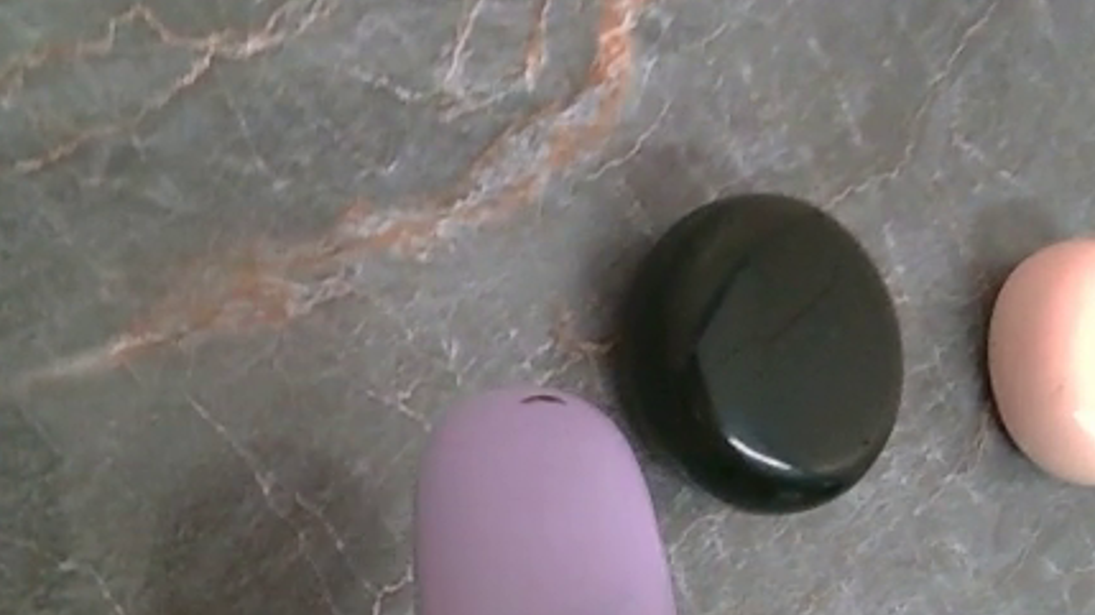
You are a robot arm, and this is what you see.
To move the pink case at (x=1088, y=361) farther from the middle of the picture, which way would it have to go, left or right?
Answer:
right
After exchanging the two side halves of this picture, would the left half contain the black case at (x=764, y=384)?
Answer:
yes
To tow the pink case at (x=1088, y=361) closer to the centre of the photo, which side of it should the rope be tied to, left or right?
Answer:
left
